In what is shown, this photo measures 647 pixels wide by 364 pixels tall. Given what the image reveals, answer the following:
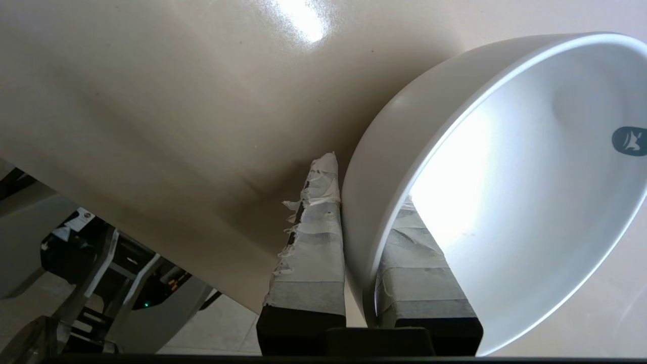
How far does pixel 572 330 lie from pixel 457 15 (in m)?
0.36

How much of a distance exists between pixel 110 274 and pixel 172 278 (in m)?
0.18

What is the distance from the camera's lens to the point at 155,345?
0.94 m

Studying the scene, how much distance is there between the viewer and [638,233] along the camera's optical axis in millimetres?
288

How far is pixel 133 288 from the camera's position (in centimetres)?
76.3

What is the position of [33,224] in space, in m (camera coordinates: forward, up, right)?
(0.709, -0.081, -0.627)

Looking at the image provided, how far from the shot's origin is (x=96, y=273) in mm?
720

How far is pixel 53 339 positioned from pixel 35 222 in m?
0.27

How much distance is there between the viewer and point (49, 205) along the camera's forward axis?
2.311 ft

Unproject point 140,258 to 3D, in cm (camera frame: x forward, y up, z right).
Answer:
(84.1, -18.3, -46.7)

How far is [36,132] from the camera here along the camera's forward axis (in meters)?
0.11

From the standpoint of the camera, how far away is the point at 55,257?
832mm

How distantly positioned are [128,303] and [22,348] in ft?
0.62

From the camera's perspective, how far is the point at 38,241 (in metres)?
0.72

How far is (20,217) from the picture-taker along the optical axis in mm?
694

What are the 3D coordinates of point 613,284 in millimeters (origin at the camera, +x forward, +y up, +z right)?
(319, -96, 285)
